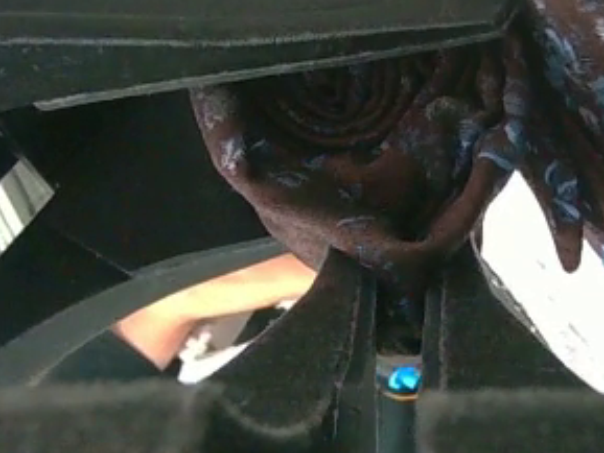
- closer to camera: the spot at (425, 295) or the spot at (136, 303)?
- Pretty sure it's the spot at (425, 295).
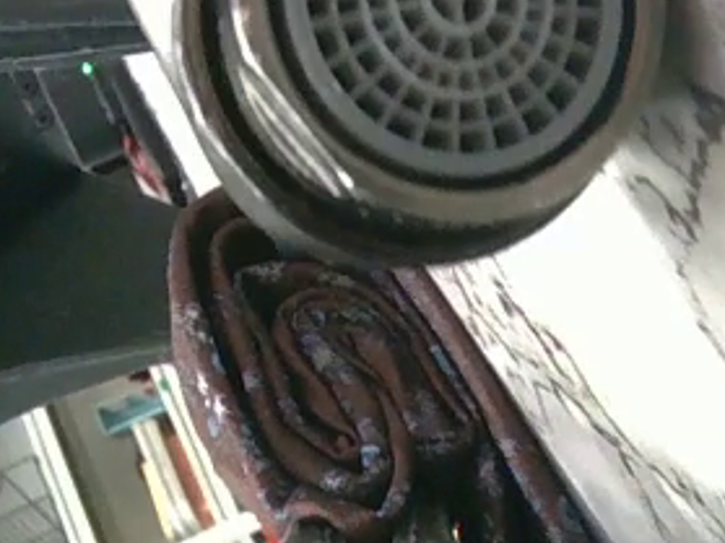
- closer to camera: the spot at (469, 318) or the spot at (432, 261)?
- Pretty sure it's the spot at (432, 261).
